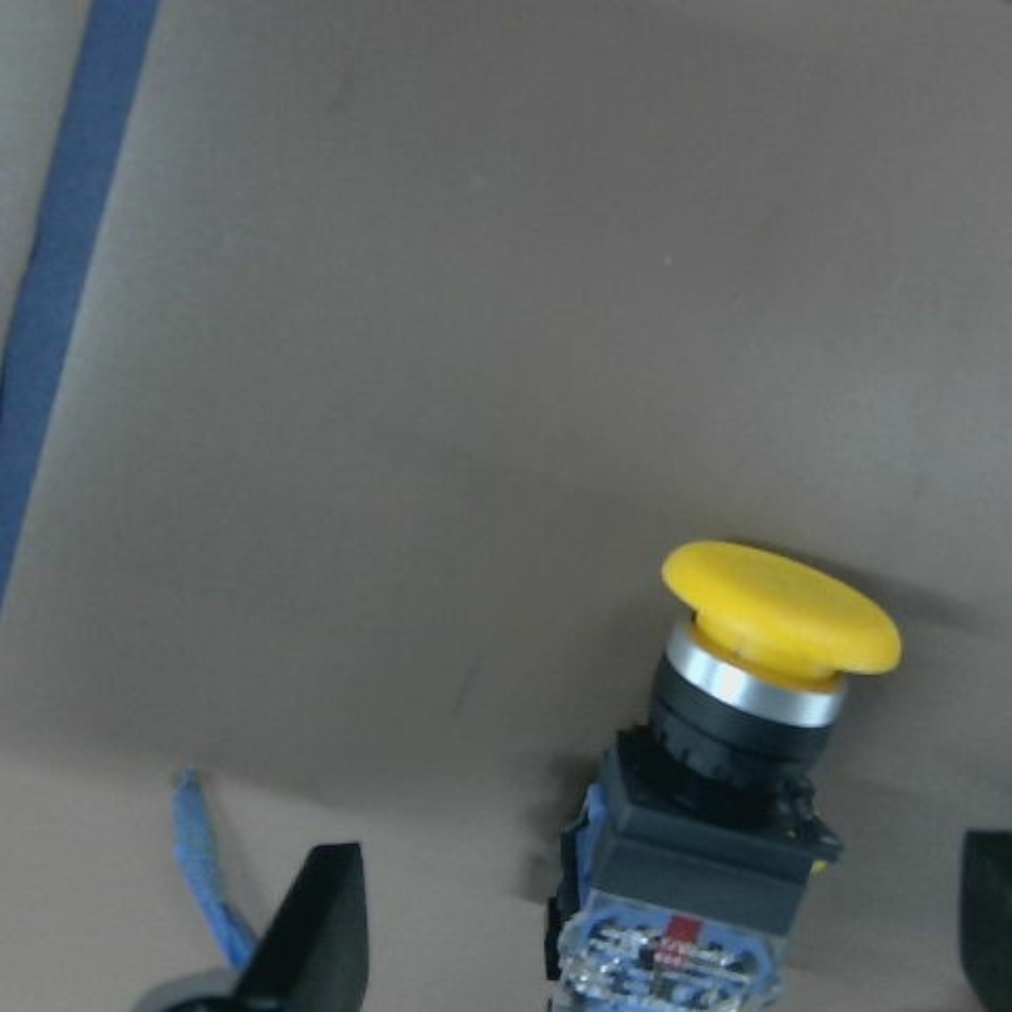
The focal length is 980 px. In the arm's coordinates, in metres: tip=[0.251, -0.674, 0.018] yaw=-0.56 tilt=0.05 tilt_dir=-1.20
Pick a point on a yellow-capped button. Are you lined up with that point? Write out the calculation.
Yellow-capped button: pixel (776, 616)
Going straight down, the gripper lands at: (655, 860)
Error right in the image ≈ 0.016 m
Error up in the image ≈ 0.043 m
Image right, in the arm's axes = (cos(yaw), sin(yaw)) = (cos(-0.56), sin(-0.56)) = (0.847, -0.531)
Image up, in the arm's axes = (-sin(yaw), cos(yaw)) = (0.531, 0.847)
Move = error right · image right + error up · image up = 0.016 · (0.847, -0.531) + 0.043 · (0.531, 0.847) = (0.036, 0.028) m
Target = tip + move = (0.251, -0.674) + (0.036, 0.028) = (0.287, -0.646) m
Length of the move = √(0.036² + 0.028²) = 0.046 m
Lined up (within 0.02 m)? 0.046 ≥ 0.02, so no
